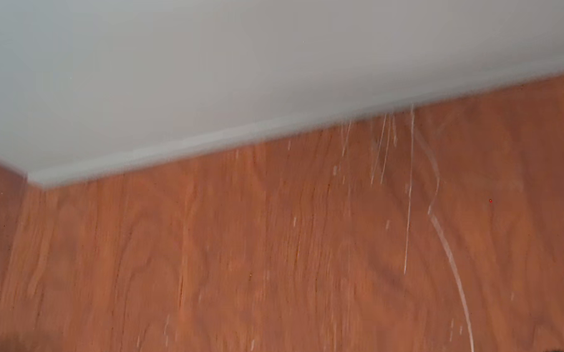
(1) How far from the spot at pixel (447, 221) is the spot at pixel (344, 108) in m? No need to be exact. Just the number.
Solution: 0.11
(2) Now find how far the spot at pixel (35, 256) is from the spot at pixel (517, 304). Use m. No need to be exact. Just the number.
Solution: 0.36
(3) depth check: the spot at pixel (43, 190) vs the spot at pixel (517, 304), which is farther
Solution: spot at pixel (43, 190)
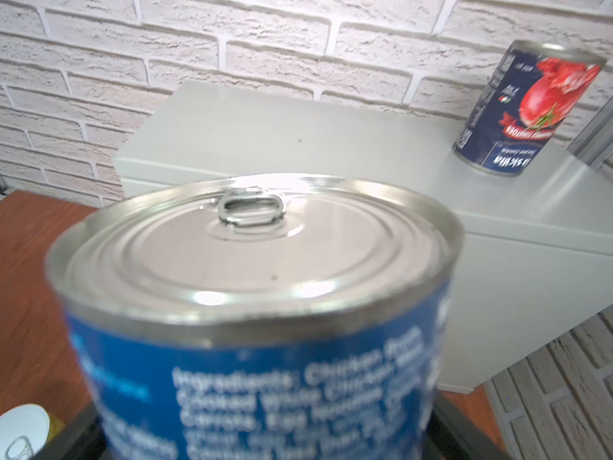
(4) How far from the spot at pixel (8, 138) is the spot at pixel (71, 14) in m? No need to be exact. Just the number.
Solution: 0.37
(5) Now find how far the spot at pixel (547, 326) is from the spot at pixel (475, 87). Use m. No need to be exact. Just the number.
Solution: 0.32
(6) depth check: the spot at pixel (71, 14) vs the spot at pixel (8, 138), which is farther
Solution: spot at pixel (8, 138)
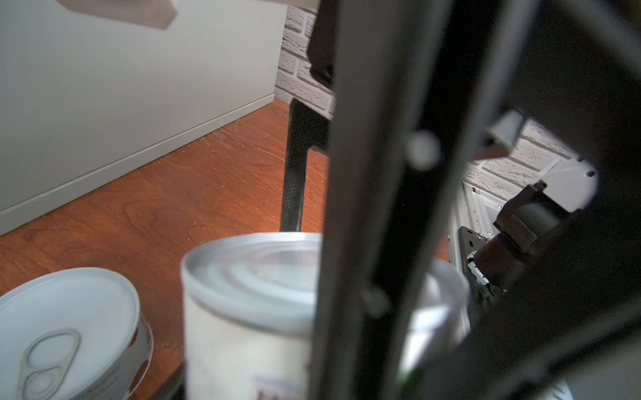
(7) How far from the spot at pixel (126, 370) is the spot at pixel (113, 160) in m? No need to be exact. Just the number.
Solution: 0.23
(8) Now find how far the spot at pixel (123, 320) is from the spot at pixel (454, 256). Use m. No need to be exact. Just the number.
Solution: 0.44
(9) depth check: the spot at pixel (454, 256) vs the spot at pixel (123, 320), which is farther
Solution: spot at pixel (454, 256)
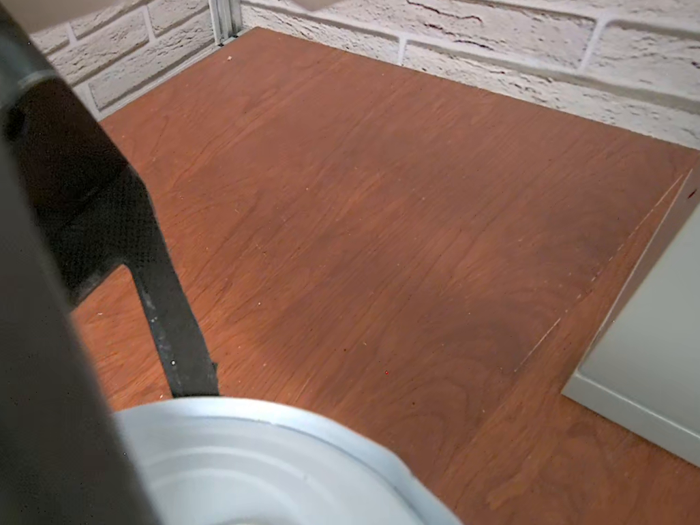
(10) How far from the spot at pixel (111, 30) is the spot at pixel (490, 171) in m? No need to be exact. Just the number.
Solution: 0.50
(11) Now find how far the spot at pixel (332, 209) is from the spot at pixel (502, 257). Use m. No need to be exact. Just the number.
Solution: 0.13
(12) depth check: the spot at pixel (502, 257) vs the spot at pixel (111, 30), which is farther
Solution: spot at pixel (111, 30)
